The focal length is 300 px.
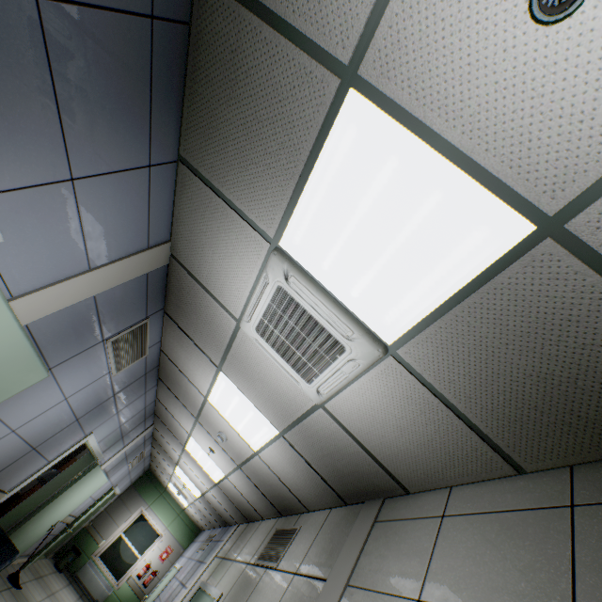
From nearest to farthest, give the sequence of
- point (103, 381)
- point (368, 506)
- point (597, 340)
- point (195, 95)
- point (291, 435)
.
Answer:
point (597, 340) < point (195, 95) < point (368, 506) < point (291, 435) < point (103, 381)

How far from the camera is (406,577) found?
182 centimetres

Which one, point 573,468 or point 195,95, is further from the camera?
point 195,95

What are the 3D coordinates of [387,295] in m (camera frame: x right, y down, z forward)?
(0.48, -0.03, 1.67)

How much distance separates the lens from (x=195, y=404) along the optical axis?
459 centimetres

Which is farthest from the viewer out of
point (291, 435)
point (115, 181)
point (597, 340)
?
point (291, 435)

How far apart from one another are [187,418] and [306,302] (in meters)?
4.24

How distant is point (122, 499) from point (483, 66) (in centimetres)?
1436

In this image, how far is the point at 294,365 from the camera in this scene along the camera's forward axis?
242cm

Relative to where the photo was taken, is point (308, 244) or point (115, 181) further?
point (115, 181)

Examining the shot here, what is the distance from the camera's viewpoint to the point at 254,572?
3.85m

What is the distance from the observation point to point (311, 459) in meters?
3.13

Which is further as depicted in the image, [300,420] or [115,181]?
[300,420]

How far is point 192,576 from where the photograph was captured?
656 cm

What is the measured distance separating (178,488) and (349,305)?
10135 mm

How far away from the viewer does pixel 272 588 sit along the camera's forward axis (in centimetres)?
312

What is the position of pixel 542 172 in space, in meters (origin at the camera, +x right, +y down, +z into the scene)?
(0.85, -0.45, 1.06)

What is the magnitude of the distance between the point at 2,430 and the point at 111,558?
34.7ft

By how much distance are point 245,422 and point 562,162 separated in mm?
3702

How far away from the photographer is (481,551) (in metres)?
1.55

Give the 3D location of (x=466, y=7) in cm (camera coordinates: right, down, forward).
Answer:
(54, -96, 98)

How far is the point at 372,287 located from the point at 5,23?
190cm

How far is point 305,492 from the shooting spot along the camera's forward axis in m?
3.64
